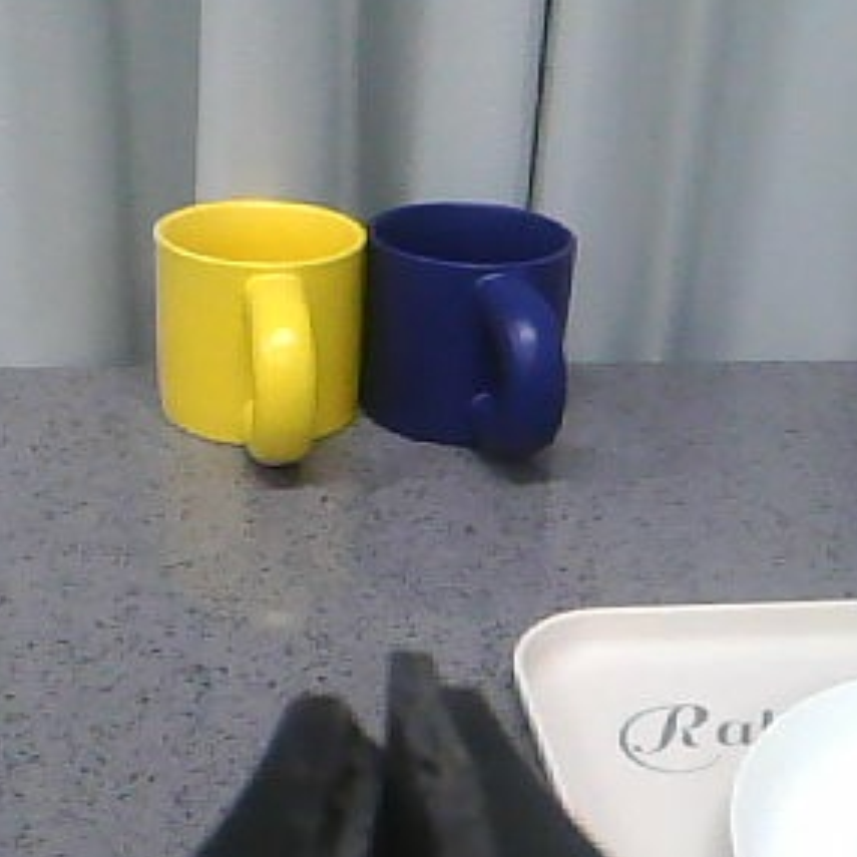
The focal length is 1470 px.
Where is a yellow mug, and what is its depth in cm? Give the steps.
Position in the image: (260, 278)
Opposite edges: (157, 332), (359, 332)
Size in pixels = 359 - 157 = 202 px
True size ≈ 8.4 cm
Depth = focal length × true size / size in pixels = 1470 × 8.4 / 202 = 61.1 cm
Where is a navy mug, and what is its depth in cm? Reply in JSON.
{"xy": [467, 293], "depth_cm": 58.4}
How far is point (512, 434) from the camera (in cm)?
57.9
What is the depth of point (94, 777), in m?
0.42
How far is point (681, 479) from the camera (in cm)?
60.1
